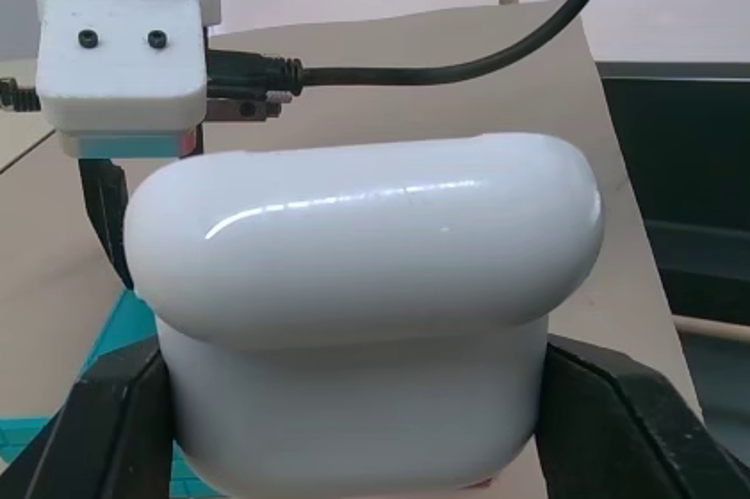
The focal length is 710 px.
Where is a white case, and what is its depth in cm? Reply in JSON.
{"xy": [366, 310], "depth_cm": 7.4}
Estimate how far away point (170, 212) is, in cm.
7.3
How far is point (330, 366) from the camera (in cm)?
8.5
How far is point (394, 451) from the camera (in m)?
0.090
